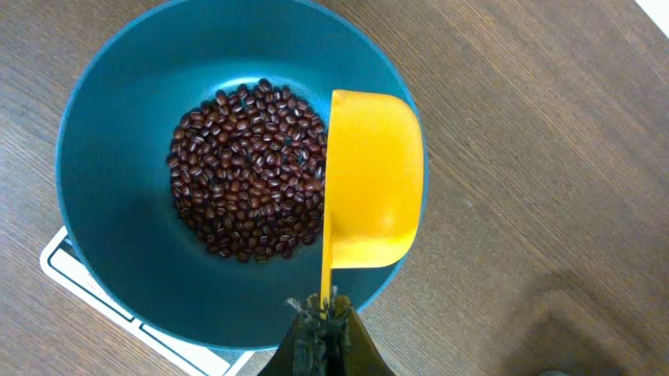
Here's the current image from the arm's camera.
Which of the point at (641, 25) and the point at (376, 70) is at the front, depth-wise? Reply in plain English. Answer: It looks like the point at (376, 70) is nearer.
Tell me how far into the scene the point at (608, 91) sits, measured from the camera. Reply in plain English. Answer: It's roughly 30.7cm from the lens.
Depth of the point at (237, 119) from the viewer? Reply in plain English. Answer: Estimated at 21.2cm.
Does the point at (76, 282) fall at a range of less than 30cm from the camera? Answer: yes
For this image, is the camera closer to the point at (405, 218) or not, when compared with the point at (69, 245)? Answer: yes
